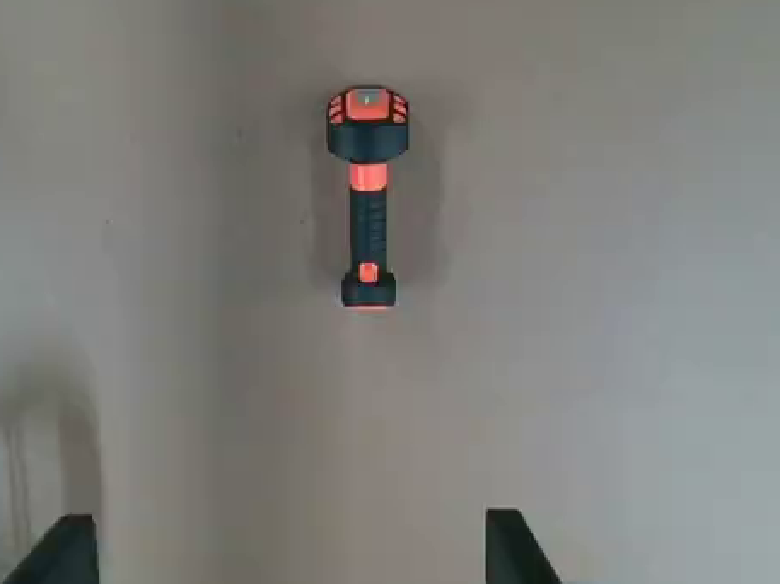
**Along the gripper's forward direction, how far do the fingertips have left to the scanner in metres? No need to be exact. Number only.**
0.41

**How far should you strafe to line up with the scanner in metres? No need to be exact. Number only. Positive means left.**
-0.03

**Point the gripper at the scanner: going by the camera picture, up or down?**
up

